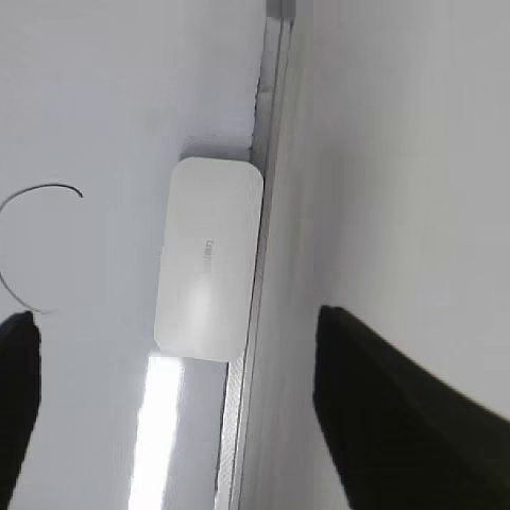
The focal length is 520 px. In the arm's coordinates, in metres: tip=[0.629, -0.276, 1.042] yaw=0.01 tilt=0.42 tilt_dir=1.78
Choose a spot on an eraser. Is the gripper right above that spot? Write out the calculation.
Eraser: pixel (206, 256)
Spot straight below the gripper: (199, 266)
Offset right in the picture: about 0.005 m
Offset up in the picture: about 0.007 m
Picture right, in the arm's axes = (cos(yaw), sin(yaw)) = (cos(0.01), sin(0.01)) = (1.000, 0.010)
Picture up, in the arm's axes = (-sin(yaw), cos(yaw)) = (-0.010, 1.000)
Move = offset right * picture right + offset up * picture up = 0.005 * (1.000, 0.010) + 0.007 * (-0.010, 1.000) = (0.005, 0.007) m
Goal = tip + move = (0.629, -0.276) + (0.005, 0.007) = (0.634, -0.269) m
Length of the move = sqrt(0.005^2 + 0.007^2) = 0.009 m
Lined up (within 0.02 m)? 0.009 < 0.02, so yes
